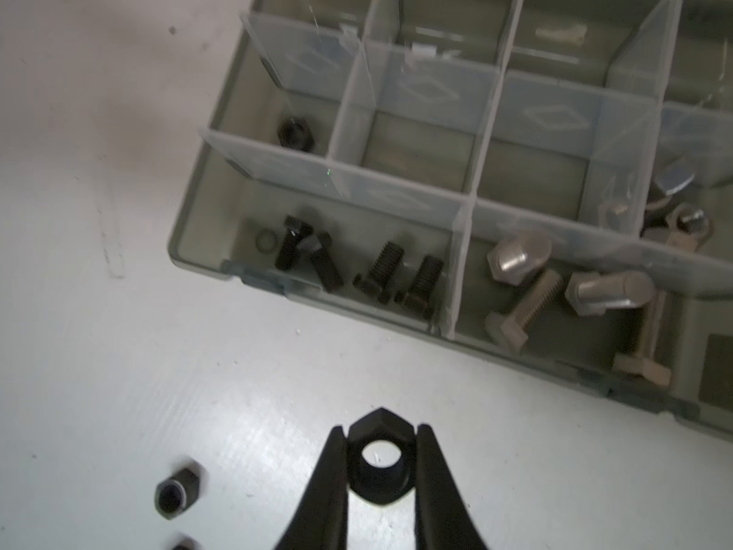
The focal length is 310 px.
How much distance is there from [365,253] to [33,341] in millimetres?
232

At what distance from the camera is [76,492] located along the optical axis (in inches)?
7.88

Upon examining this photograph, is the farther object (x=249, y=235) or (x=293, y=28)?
(x=249, y=235)

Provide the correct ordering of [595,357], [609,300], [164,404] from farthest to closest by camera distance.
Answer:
[164,404], [595,357], [609,300]

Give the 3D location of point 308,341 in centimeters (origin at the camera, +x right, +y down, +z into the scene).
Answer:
(-3.6, 3.9, 19.6)

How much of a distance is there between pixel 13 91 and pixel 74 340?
0.628 feet

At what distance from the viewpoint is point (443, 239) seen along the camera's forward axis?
193 mm

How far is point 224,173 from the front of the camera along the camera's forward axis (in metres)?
0.196

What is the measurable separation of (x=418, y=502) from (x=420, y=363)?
11.3cm

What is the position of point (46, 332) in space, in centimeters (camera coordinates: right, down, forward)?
(-21.7, 3.6, 21.6)

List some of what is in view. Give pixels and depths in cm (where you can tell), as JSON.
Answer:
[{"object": "black screws", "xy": [388, 266], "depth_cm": 18.3}, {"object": "organizer case", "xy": [183, 252]}]

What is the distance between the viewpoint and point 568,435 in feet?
0.573

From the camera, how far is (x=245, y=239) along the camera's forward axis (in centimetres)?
20.9

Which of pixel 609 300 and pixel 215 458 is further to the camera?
pixel 215 458

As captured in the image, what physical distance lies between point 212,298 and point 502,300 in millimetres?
186

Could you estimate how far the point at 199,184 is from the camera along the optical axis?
0.583 ft

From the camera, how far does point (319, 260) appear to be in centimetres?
18.7

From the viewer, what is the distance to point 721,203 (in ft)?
0.557
